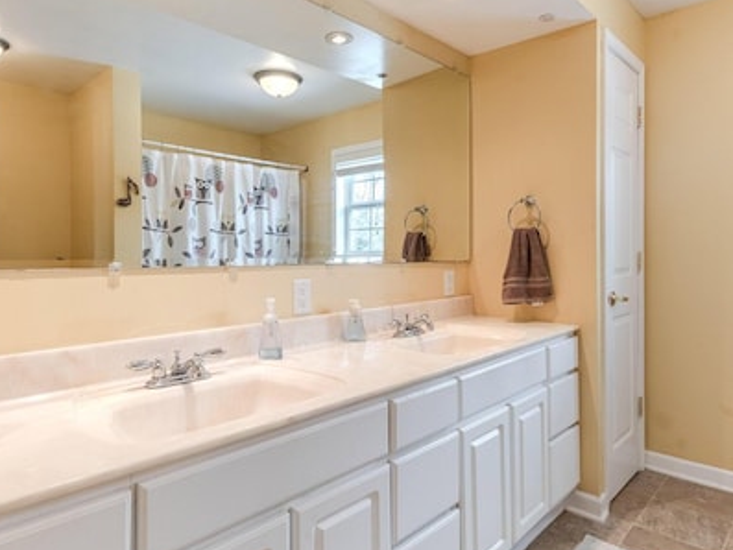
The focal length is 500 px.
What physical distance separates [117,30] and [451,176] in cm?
156

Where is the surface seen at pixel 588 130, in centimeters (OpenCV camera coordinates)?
(97, -63, 209)

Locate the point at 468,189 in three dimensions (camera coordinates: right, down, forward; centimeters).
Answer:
(53, -44, 253)

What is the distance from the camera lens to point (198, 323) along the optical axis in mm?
1579

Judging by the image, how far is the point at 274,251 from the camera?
182 centimetres

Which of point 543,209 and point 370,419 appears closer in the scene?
point 370,419

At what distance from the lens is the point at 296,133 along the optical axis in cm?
190

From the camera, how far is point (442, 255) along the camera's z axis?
2.46 meters

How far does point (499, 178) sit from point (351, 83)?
0.87m

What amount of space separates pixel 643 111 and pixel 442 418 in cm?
209

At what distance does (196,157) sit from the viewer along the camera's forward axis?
163 centimetres

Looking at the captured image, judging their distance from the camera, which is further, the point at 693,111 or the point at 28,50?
the point at 693,111

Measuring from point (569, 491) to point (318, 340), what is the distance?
1280mm

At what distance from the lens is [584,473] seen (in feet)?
7.26

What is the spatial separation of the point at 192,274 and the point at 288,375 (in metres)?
0.46

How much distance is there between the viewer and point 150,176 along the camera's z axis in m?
1.52

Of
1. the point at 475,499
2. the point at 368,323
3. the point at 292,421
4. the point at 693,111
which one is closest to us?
the point at 292,421

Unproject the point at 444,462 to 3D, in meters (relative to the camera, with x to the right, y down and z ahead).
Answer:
(0.23, 0.55, 1.47)

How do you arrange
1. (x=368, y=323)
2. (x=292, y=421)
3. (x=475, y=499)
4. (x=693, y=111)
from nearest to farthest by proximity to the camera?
(x=292, y=421), (x=475, y=499), (x=368, y=323), (x=693, y=111)

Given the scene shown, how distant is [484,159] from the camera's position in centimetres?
248

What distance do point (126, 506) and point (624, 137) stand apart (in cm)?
246

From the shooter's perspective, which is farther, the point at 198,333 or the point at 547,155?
the point at 547,155

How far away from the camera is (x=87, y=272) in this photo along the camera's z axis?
4.49 feet
